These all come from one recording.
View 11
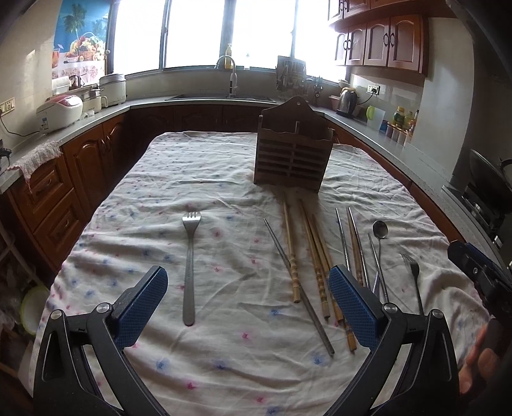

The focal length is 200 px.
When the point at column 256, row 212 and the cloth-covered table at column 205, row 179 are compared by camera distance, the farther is the cloth-covered table at column 205, row 179.
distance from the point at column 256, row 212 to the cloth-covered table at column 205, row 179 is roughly 14 cm
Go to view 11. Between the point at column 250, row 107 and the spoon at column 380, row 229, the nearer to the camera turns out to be the spoon at column 380, row 229.
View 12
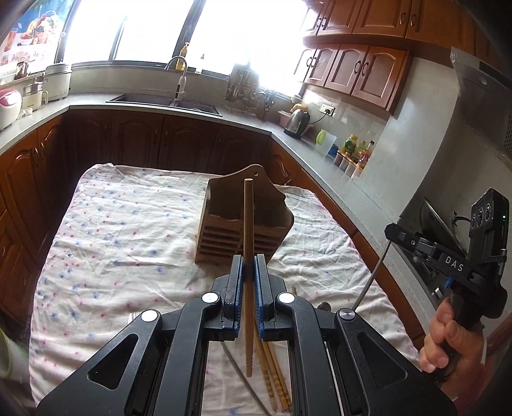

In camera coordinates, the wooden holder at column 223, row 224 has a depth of 31 cm.
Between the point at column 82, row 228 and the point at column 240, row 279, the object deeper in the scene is the point at column 82, row 228.
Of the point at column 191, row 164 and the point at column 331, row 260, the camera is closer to the point at column 331, row 260.
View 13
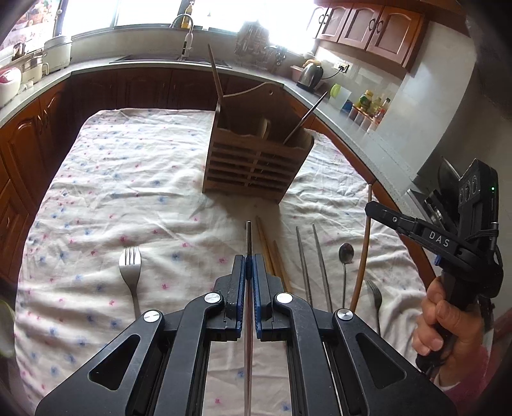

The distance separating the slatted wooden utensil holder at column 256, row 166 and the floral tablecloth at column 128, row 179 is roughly 21 cm.
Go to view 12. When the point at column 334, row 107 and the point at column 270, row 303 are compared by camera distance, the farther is the point at column 334, row 107.
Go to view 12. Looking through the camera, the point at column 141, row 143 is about 110 cm away.
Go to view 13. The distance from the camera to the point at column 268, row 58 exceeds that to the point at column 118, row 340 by 119 cm.
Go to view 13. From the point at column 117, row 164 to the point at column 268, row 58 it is 152 cm.
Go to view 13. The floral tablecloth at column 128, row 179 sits 29 cm from the camera.
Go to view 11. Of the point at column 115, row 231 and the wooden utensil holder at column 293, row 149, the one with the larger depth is the wooden utensil holder at column 293, row 149.
